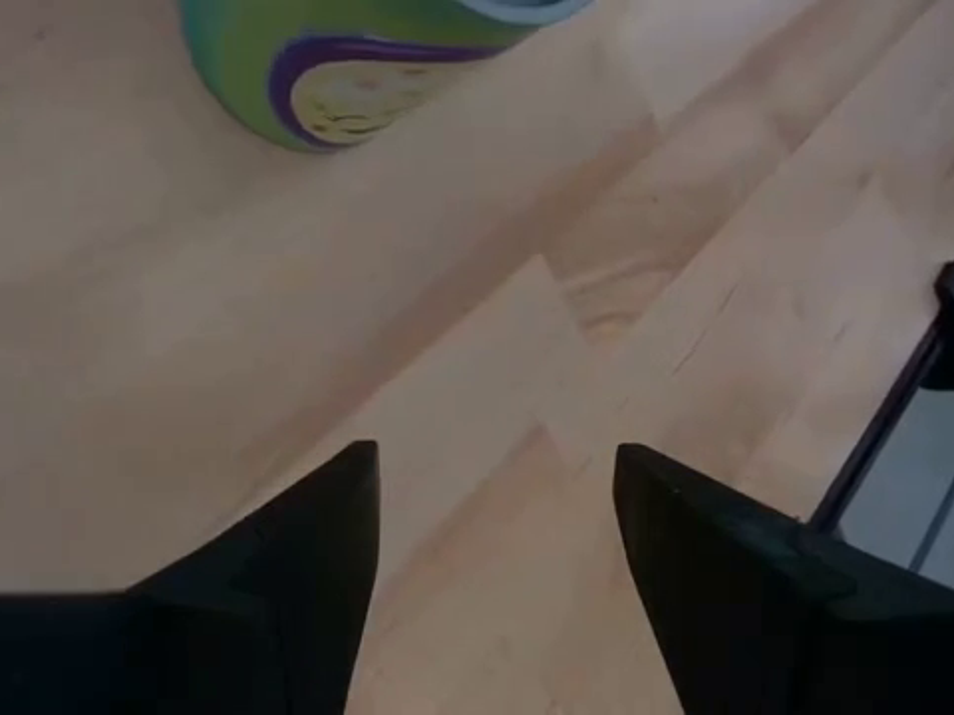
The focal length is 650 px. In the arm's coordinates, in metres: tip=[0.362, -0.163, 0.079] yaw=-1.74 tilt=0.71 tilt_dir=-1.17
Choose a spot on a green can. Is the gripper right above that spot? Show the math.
Green can: at (317, 68)
Spot straight below the gripper: (311, 436)
Offset right in the picture ≈ -0.019 m
Offset up in the picture ≈ 0.079 m
Picture right, in the arm's axes = (cos(yaw), sin(yaw)) = (cos(-1.74), sin(-1.74)) = (-0.168, -0.986)
Picture up, in the arm's axes = (-sin(yaw), cos(yaw)) = (0.986, -0.168)
Move = offset right · picture right + offset up · picture up = -0.019 · (-0.168, -0.986) + 0.079 · (0.986, -0.168) = (0.081, 0.005) m
Goal = tip + move = (0.362, -0.163) + (0.081, 0.005) = (0.443, -0.158) m
Length of the move = √(0.081² + 0.005²) = 0.081 m
Lined up (within 0.02 m)? 0.081 ≥ 0.02, so no
